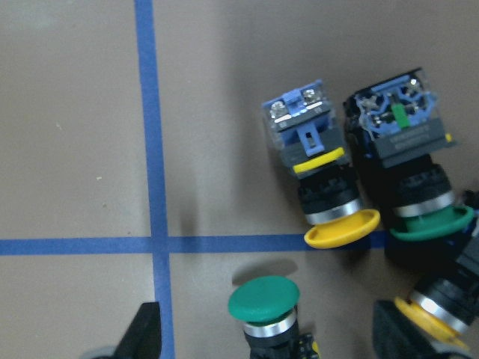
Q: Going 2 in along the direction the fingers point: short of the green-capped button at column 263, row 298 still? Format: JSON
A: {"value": false}
